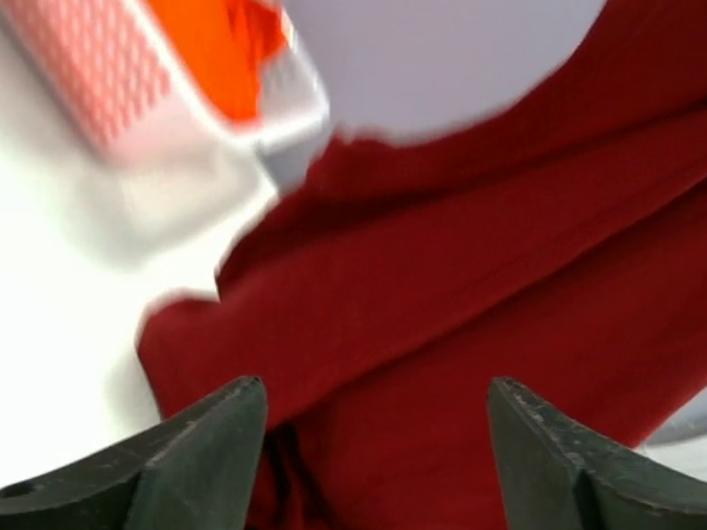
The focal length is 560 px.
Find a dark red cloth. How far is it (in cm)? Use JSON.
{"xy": [591, 190], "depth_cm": 26.2}
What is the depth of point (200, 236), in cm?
43.2
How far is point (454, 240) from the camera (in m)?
0.28
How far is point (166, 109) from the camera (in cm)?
32.5
